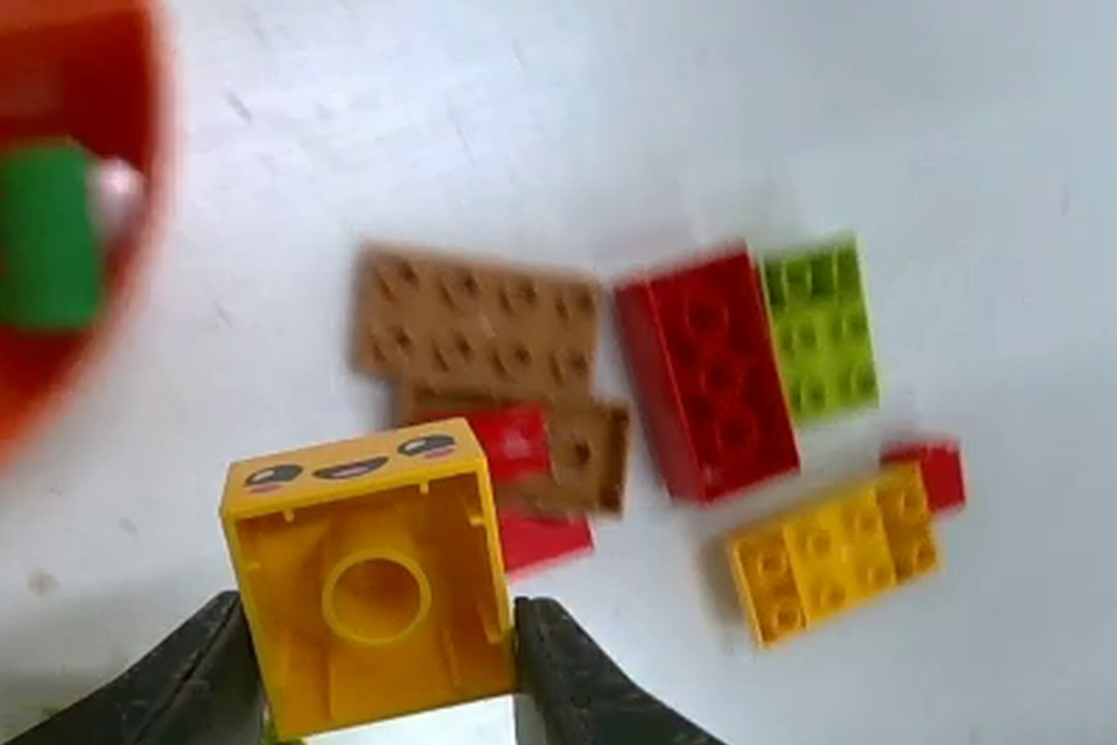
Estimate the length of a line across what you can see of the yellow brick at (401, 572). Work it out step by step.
Actual size ≈ 3.1 cm
Edge pixels: (245, 604), (497, 553)
Size in the image = √((497 - 245)² + (604 - 553)²) = 257 px
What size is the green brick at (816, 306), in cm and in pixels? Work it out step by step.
Actual size ≈ 4.5 cm
Edge pixels: (806, 249), (837, 411)
Size in the image = √((837 - 806)² + (411 - 249)²) = 165 px
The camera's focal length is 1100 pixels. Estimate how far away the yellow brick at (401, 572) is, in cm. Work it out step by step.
Depth = focal length × actual size / size in the image = 1100 × 3.1 / 257 = 13.3 cm
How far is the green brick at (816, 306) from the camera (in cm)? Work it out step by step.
Depth = focal length × actual size / size in the image = 1100 × 4.5 / 165 = 30.0 cm
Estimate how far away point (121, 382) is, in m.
0.27
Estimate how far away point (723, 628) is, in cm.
32.1
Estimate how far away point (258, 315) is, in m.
0.28
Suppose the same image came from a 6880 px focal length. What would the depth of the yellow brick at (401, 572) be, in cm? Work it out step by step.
Depth = focal length × actual size / size in the image = 6880 × 3.1 / 257 = 83.0 cm
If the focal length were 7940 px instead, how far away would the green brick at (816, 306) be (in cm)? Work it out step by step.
Depth = focal length × actual size / size in the image = 7940 × 4.5 / 165 = 216.5 cm
